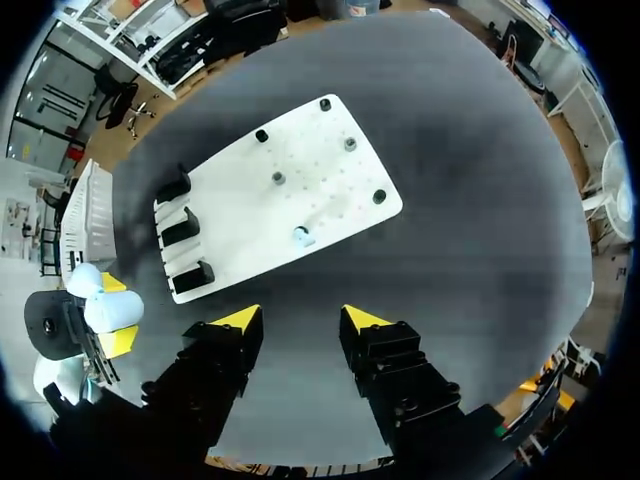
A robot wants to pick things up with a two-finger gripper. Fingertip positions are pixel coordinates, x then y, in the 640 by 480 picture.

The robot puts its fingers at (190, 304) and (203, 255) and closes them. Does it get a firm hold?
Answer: Yes

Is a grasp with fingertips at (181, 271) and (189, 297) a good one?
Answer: Yes

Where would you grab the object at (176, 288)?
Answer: [[195, 261], [205, 295]]

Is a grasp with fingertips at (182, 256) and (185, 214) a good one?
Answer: Yes

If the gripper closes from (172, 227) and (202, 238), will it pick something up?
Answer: No

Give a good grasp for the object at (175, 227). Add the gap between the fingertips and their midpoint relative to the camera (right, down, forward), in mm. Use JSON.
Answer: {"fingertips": [[183, 216], [191, 248]], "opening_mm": 43, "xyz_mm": [-147, -1, 229]}

